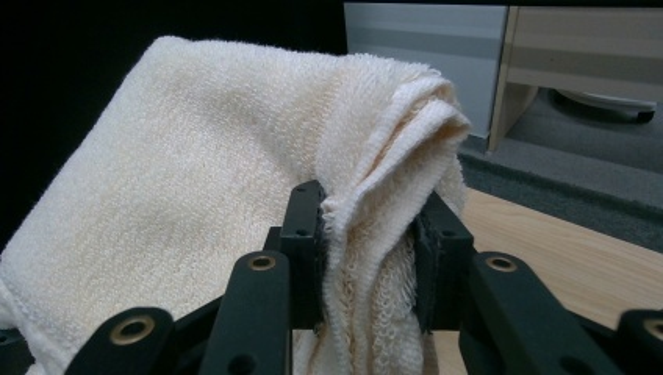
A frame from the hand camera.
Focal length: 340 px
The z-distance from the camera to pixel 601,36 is 101.7 centimetres.
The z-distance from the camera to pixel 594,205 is 119.7 centimetres.
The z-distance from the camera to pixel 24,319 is 12.4 centimetres.
